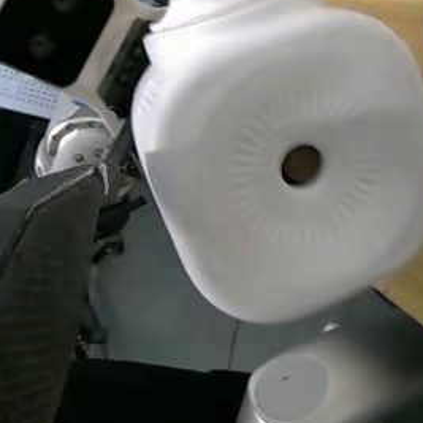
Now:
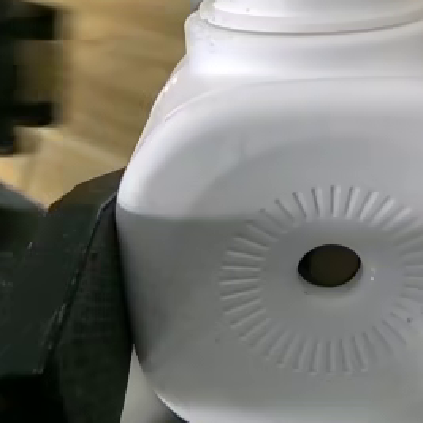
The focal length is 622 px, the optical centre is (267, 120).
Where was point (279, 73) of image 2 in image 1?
moved
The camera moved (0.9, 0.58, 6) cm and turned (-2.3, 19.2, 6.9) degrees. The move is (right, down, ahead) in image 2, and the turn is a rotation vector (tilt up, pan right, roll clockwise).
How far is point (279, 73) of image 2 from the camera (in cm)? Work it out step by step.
Same point in image 1: it moved, so can't triangulate
Estimated depth ~ 7.6 cm
